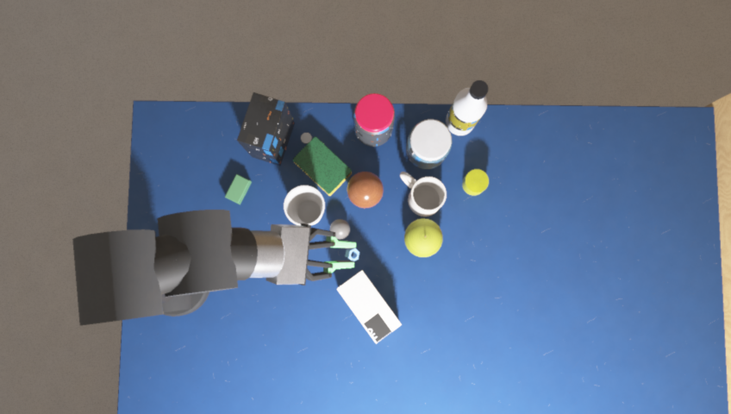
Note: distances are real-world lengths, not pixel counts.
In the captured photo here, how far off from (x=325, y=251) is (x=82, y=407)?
1.22 metres

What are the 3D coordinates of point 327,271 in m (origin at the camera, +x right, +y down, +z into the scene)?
(-0.060, 0.101, 1.041)

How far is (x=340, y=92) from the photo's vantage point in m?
2.19

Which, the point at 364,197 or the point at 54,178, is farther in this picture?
the point at 54,178

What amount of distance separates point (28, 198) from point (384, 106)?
4.783ft

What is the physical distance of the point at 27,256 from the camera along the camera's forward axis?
6.976 ft

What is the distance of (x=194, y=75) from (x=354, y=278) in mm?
1228

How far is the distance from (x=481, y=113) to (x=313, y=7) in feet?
3.88

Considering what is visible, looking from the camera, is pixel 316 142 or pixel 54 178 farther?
pixel 54 178

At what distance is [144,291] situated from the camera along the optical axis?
0.81m

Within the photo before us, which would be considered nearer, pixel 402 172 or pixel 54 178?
pixel 402 172

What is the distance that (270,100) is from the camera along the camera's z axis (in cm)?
120.1

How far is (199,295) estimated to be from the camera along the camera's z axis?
129.0cm

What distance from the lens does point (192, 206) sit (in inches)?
52.92

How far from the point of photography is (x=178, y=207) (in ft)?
4.41

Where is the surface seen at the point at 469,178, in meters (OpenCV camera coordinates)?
(0.205, -0.057, 1.309)

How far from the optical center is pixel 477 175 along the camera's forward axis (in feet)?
4.30
